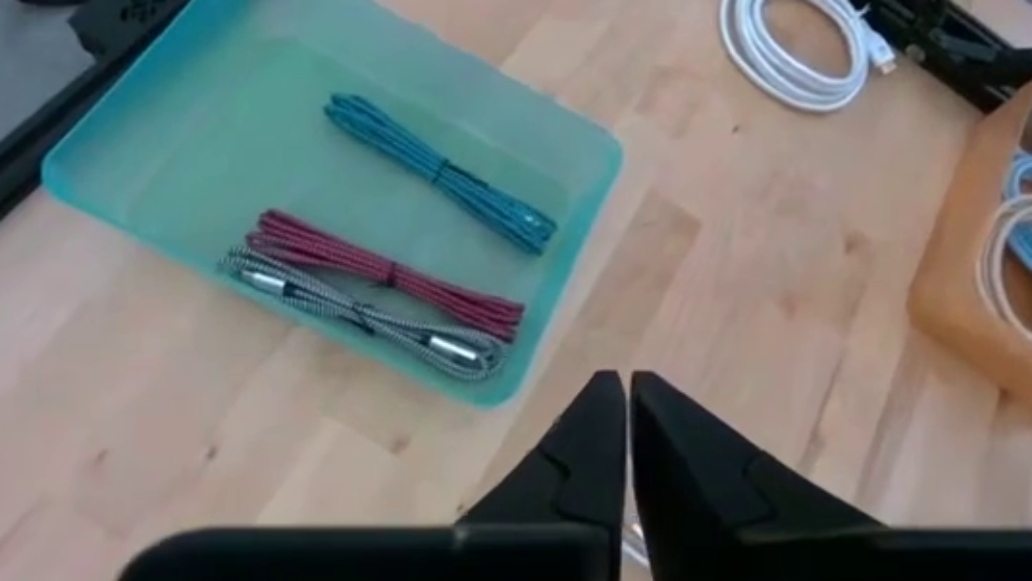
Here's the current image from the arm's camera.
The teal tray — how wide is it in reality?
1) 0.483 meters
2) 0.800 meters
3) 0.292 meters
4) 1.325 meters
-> 3) 0.292 meters
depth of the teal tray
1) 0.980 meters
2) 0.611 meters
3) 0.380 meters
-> 3) 0.380 meters
